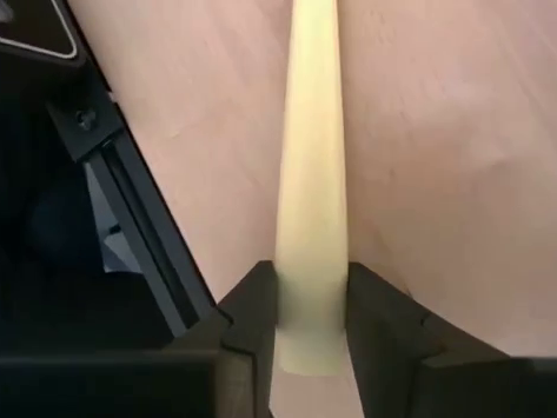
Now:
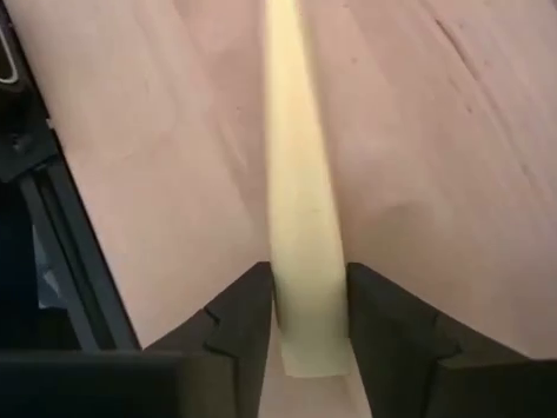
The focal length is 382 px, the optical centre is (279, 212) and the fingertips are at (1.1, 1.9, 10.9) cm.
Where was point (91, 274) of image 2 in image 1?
[167, 248]
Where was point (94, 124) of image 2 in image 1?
[159, 94]
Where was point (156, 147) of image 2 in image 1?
[225, 115]
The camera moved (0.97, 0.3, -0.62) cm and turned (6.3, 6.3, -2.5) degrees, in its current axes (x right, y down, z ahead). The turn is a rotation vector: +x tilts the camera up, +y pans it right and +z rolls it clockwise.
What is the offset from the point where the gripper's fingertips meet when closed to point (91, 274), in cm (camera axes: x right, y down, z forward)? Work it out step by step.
In image 1: (167, 248)
Lens distortion: small
With the camera's turn undone = (167, 248) rotated by (-6.3, -6.3, 2.5) degrees = (115, 287)
Disparity in x = 115 - 91 = 24 px
Pixels from centre = 115 - 279 = -164 px
Depth = (focal length × move right - pixels from centre × move ahead) / disparity = (382 × 0.97 - (-164) × (-0.62)) / 24 = (370.54 - 101.68) / 24 = 268.86 / 24 = 11.2 cm
Right of the camera = (x - centre x) × depth / focal length = (91 - 279) × 11.2 / 382 = -5.5 cm
Down from the camera = (y - centre y) × depth / focal length = (274 - 212) × 11.2 / 382 = 1.8 cm
From the fingertips = (right, down, depth) - fingertips = (-5.5, 1.8, 11.2) - (1.1, 1.9, 10.9) = (-6.6, -0.1, 0.3) cm
Is that point where the fingertips would close? no
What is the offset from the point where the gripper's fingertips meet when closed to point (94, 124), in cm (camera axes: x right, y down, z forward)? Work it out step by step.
In image 1: (159, 94)
Lens distortion: small
With the camera's turn undone = (159, 94) rotated by (-6.3, -6.3, 2.5) degrees = (120, 129)
Disparity in x = 120 - 94 = 26 px
Pixels from centre = 120 - 279 = -159 px
Depth = (focal length × move right - pixels from centre × move ahead) / disparity = (382 × 0.97 - (-159) × (-0.62)) / 26 = (370.54 - 98.58) / 26 = 271.96 / 26 = 10.5 cm
Right of the camera = (x - centre x) × depth / focal length = (94 - 279) × 10.5 / 382 = -5.1 cm
Down from the camera = (y - centre y) × depth / focal length = (124 - 212) × 10.5 / 382 = -2.4 cm
From the fingertips = (right, down, depth) - fingertips = (-5.1, -2.4, 10.5) - (1.1, 1.9, 10.9) = (-6.2, -4.3, -0.4) cm
Is that point where the fingertips would close? no
